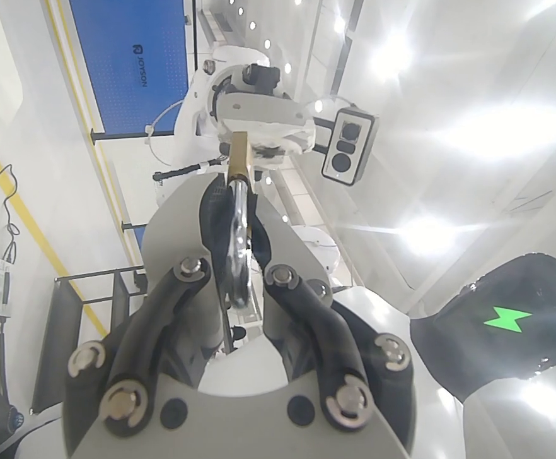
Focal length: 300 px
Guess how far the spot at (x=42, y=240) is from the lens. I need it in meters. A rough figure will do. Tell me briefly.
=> The spot at (x=42, y=240) is at a depth of 1.8 m.
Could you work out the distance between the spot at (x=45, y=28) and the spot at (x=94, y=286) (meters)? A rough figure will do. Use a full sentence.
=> The spot at (x=45, y=28) and the spot at (x=94, y=286) sit about 2.1 m from each other.
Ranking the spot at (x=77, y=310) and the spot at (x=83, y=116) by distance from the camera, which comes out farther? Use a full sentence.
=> As for the spot at (x=77, y=310) and the spot at (x=83, y=116), the farther away is the spot at (x=83, y=116).
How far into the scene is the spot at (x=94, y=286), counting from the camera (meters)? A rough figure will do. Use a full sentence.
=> In camera coordinates, the spot at (x=94, y=286) has a depth of 2.5 m.
